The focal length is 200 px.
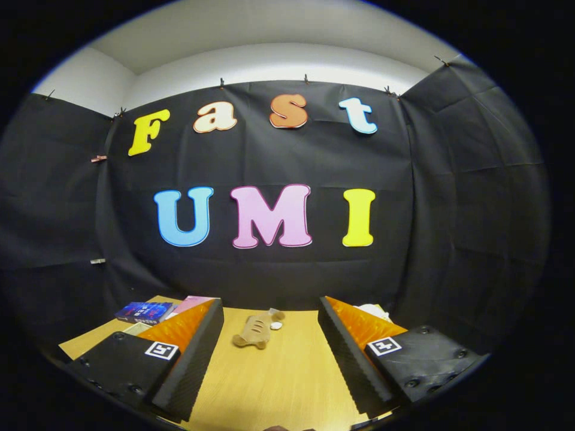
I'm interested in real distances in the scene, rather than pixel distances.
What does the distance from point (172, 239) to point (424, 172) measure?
1.436 m

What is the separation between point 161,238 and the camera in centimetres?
88.7

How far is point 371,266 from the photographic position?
93.0cm

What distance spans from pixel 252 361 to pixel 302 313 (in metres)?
0.383

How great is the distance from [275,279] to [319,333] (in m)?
0.374

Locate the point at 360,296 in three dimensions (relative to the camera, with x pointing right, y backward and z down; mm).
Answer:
(401, -917, 485)

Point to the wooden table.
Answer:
[278, 383]

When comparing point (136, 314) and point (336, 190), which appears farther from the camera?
point (336, 190)

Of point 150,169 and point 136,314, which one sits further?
point 150,169

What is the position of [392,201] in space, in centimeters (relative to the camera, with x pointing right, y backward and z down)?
(56.5, -95.5, -9.1)

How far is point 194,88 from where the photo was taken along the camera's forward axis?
3.045 feet

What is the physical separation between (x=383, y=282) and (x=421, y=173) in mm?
734

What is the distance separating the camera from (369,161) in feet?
3.136

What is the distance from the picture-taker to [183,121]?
91.0cm

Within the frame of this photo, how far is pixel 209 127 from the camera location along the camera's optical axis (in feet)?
3.029

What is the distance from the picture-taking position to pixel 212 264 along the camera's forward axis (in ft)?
2.911

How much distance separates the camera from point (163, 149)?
89.8 centimetres
